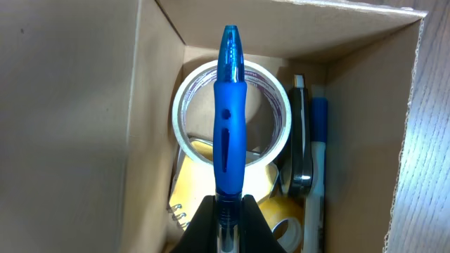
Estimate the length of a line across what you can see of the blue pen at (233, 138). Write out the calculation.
Actual span ≈ 1.1 cm
Edge pixels: (213, 138), (246, 138)
Span in pixels = 246 - 213 = 33 px
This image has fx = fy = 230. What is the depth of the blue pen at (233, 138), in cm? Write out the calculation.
Distance from the camera = focal length * actual span / span in pixels = 230 * 1.1 / 33 = 7.7 cm
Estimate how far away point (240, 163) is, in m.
0.076
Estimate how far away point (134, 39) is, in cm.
10.8
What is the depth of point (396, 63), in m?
0.116
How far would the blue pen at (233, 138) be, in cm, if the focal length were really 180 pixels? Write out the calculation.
Distance from the camera = focal length * actual span / span in pixels = 180 * 1.1 / 33 = 6.0 cm
